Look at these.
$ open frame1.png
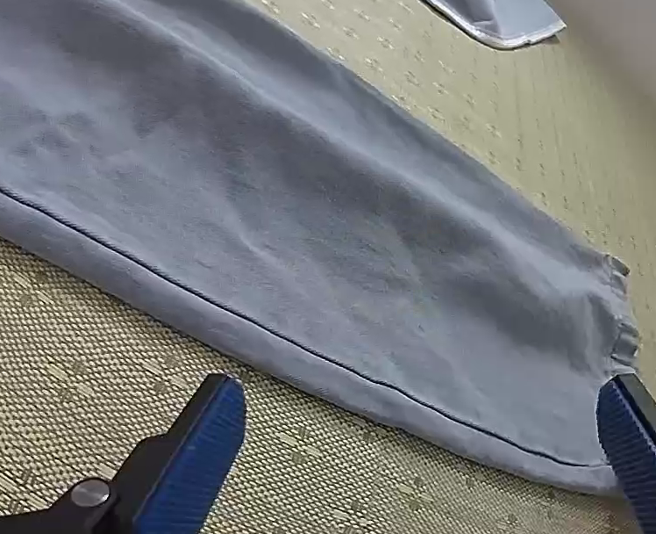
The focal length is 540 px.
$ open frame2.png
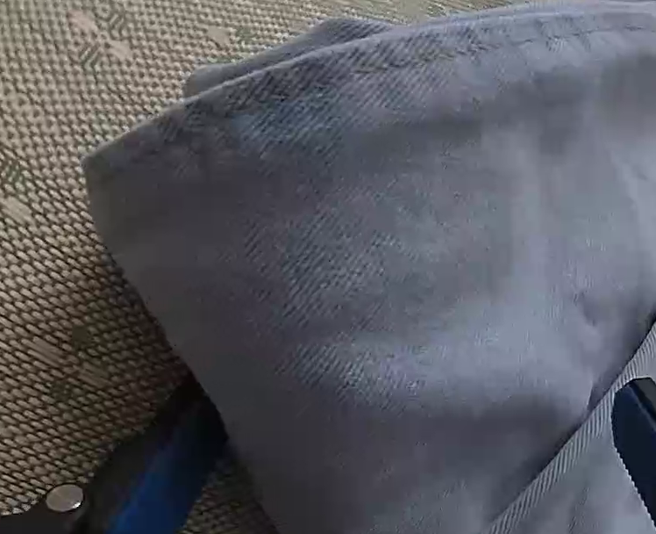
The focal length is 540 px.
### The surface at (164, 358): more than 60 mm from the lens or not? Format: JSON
{"result": true}

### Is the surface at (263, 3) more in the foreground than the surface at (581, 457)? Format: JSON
{"result": false}

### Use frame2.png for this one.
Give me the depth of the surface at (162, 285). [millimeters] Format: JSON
{"result_mm": 92}

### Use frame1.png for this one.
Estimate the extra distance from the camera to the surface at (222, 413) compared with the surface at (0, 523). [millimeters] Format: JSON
{"result_mm": 36}

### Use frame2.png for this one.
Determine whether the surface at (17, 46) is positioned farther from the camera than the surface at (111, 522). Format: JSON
{"result": true}

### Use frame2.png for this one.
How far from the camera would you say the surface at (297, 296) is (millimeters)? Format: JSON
{"result_mm": 88}

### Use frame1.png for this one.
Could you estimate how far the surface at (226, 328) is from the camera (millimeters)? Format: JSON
{"result_mm": 221}

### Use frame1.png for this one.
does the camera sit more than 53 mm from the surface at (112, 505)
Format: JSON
{"result": true}

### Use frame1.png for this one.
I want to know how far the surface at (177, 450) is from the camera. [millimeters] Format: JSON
{"result_mm": 87}

